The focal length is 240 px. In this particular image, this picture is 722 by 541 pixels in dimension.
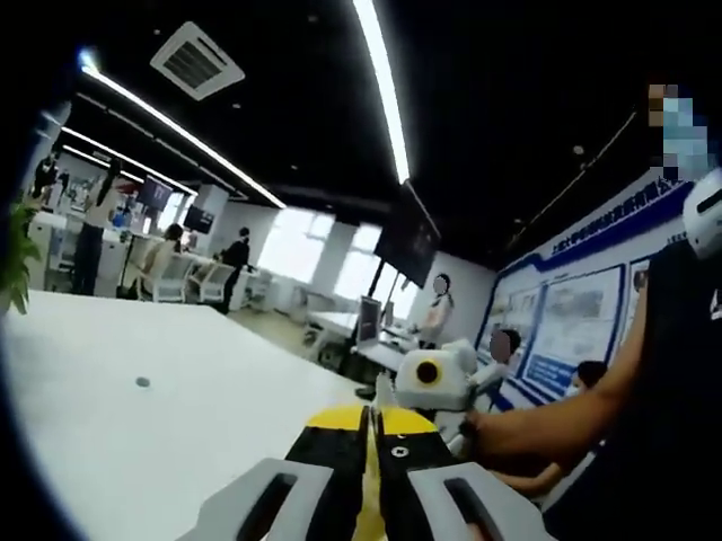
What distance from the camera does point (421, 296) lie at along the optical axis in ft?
14.32

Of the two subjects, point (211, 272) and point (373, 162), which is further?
point (373, 162)

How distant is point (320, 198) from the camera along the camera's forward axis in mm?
4255

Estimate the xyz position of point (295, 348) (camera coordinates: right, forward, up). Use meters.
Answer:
(-1.076, 3.107, -0.755)

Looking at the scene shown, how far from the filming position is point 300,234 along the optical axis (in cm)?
499.7

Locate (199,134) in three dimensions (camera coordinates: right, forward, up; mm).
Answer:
(-2921, 2498, 2674)

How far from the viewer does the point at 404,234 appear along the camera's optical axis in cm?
102.2

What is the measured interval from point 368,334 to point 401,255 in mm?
400

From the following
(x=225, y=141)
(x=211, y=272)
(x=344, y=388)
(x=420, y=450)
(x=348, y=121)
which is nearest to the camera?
(x=420, y=450)

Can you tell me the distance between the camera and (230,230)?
5.15 meters

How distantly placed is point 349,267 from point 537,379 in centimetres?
389.0

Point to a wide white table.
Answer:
(125, 451)

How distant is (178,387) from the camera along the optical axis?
0.39 m

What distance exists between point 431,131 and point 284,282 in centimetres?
394.3

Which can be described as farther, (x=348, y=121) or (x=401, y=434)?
(x=348, y=121)

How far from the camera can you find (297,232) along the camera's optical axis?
16.442 ft

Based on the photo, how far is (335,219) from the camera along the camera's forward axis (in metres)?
4.99

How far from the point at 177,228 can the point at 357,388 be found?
2381 mm
